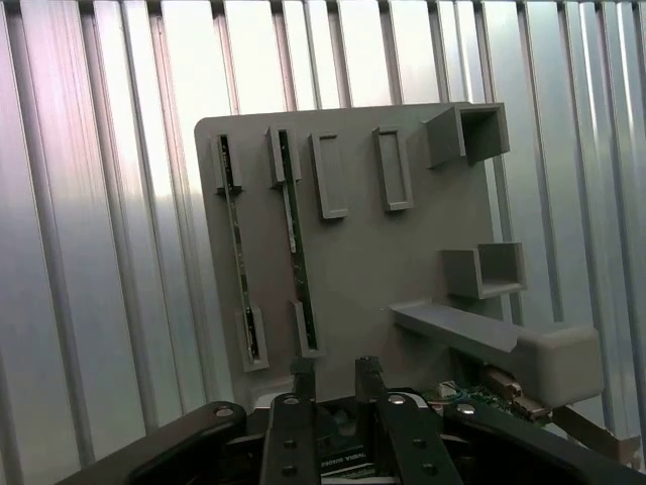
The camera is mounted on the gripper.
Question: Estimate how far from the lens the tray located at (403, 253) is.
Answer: 28.4 cm

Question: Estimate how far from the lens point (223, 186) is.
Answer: 23.3 cm

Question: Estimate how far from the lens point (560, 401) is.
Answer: 15.2 cm

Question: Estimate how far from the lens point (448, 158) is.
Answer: 26.7 cm

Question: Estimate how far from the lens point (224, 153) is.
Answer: 23.5 cm

